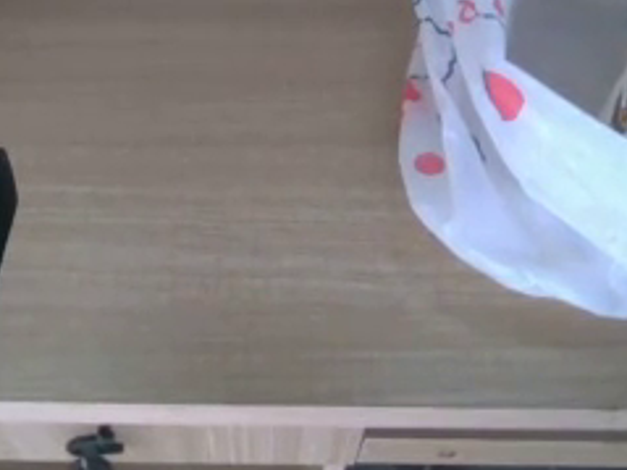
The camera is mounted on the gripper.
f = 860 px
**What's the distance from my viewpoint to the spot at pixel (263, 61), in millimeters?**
The distance between the lens and the spot at pixel (263, 61) is 506 mm.

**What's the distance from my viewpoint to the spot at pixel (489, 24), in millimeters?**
The distance between the lens and the spot at pixel (489, 24) is 394 mm.

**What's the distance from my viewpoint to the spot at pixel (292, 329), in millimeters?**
The distance between the lens and the spot at pixel (292, 329) is 416 mm.

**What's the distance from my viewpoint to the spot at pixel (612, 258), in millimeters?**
The distance between the lens and the spot at pixel (612, 258) is 402 mm.

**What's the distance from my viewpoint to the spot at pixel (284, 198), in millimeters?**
The distance between the lens and the spot at pixel (284, 198) is 457 mm.

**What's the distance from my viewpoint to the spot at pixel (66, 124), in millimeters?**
The distance between the lens and the spot at pixel (66, 124) is 470 mm.

